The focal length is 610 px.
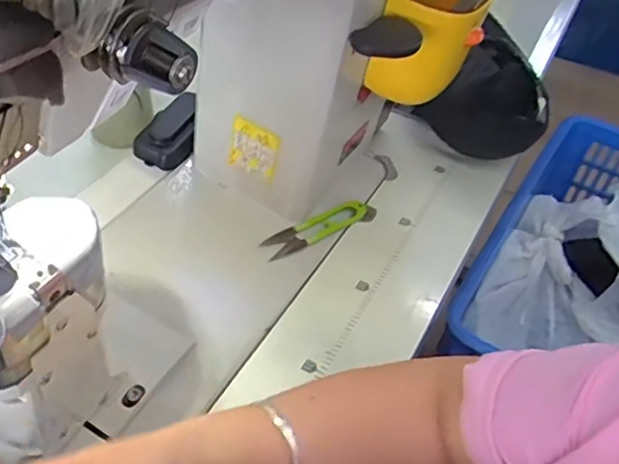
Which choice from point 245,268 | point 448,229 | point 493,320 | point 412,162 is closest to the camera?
point 245,268

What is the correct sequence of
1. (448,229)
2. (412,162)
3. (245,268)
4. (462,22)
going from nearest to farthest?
(462,22), (245,268), (448,229), (412,162)

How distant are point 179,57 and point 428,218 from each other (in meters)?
0.434

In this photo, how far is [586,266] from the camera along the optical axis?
0.832 meters

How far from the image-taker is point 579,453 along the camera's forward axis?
0.296 meters

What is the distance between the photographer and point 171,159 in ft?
1.968

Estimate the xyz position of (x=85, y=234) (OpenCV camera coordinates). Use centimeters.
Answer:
(-12.1, 0.1, 32.8)

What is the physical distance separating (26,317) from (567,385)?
290 mm

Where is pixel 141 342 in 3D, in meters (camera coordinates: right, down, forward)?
(-0.130, 0.086, 0.471)

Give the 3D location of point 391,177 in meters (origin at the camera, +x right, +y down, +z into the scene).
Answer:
(0.089, -0.059, 0.657)

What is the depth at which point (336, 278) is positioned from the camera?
0.544 metres

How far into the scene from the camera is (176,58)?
215 millimetres

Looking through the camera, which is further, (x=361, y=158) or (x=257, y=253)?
(x=361, y=158)

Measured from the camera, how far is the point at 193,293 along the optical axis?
20.49 inches

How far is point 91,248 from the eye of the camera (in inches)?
12.69

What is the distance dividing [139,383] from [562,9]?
4.099 feet

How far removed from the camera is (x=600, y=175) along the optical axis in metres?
1.076

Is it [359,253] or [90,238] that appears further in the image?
[359,253]

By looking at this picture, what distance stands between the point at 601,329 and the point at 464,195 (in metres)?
0.337

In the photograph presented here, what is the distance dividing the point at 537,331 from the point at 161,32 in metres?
0.765

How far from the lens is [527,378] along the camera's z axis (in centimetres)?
36.6

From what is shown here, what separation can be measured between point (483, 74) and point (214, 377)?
0.404 meters

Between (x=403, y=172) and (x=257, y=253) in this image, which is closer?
(x=257, y=253)
